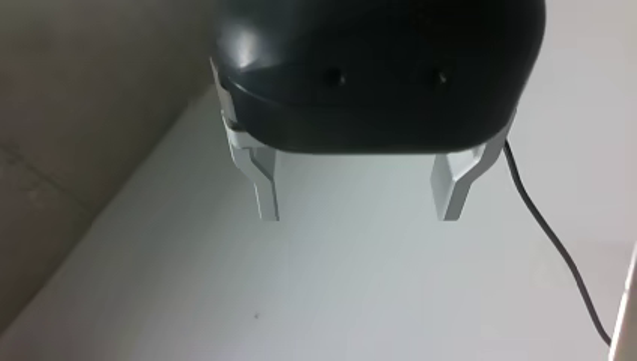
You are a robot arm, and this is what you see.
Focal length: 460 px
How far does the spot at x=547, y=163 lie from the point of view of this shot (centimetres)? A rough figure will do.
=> It's 112 centimetres away.
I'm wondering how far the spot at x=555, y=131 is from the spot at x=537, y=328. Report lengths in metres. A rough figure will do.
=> Just about 0.52 metres.
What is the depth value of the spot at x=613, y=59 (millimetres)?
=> Estimated at 1215 millimetres.
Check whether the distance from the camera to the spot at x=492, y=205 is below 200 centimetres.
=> yes
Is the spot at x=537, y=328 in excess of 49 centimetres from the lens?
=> yes
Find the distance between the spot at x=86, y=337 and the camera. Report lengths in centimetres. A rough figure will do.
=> Its depth is about 162 centimetres.
